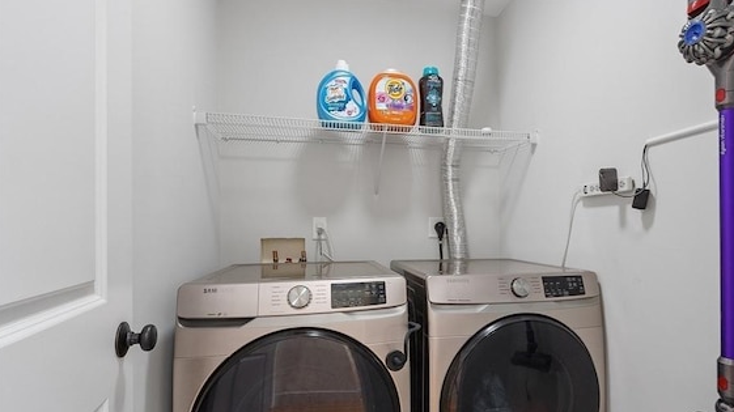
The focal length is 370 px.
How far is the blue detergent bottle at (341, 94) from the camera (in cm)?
164.6
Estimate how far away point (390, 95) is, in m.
1.693
